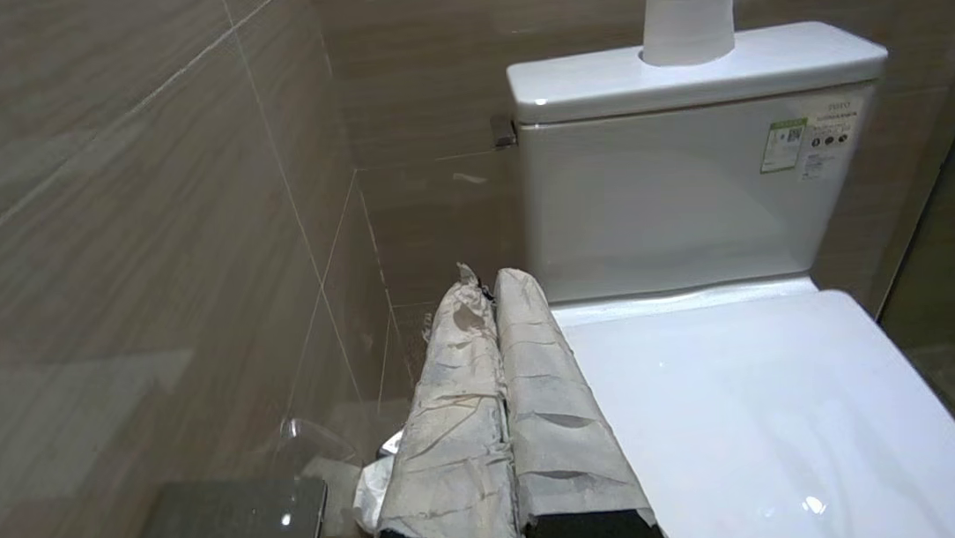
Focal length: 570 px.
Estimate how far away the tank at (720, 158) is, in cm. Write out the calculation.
True span ~ 40.8 cm
Edge pixels: (523, 187), (858, 139)
Span in the image = sqrt((858 - 523)**2 + (187 - 139)**2) = 338 px
Distance = focal length * true span / span in the image = 570 * 40.8 / 338 = 68.8 cm
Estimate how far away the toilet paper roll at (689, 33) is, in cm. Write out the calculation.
True span ~ 10.4 cm
Edge pixels: (644, 33), (733, 33)
Span in the image = 733 - 644 = 89 px
Distance = focal length * true span / span in the image = 570 * 10.4 / 89 = 66.6 cm
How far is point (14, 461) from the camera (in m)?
0.25
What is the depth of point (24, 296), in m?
0.26
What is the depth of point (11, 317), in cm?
25.4
